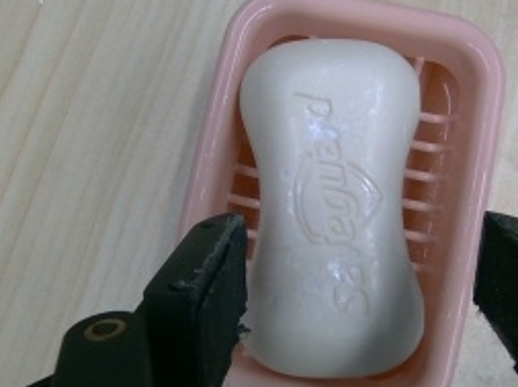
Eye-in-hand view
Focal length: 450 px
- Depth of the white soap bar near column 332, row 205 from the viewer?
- about 11.2 cm
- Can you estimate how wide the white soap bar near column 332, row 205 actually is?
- about 3.7 cm
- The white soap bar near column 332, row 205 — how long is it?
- about 9.0 cm
